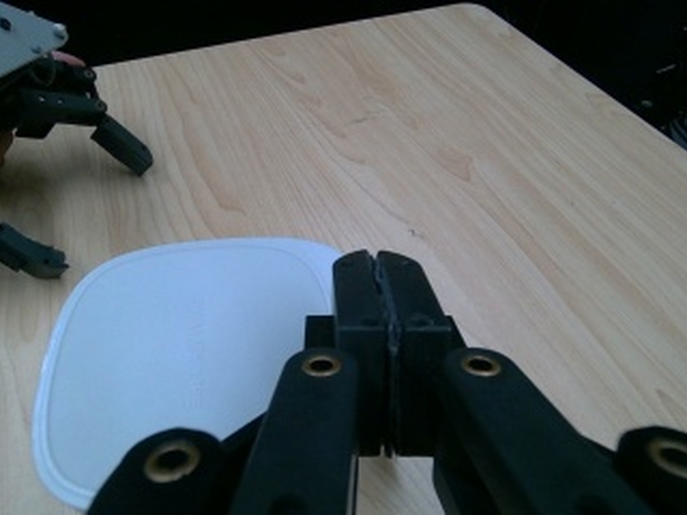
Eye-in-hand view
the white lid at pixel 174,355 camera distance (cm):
23.1
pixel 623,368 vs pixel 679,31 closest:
pixel 623,368
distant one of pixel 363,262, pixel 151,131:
pixel 151,131
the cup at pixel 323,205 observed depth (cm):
not in this picture
